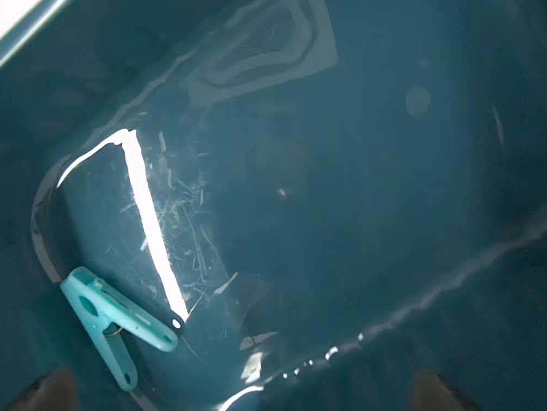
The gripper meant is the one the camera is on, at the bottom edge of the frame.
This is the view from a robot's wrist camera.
(1) Teleop check — nudging the hand 33 mm forward, would it still be short of the light blue clothespin? True or false?
Solution: True
(2) Does the direction the gripper faces take it within 31 mm of the light blue clothespin? True or false?
Solution: False
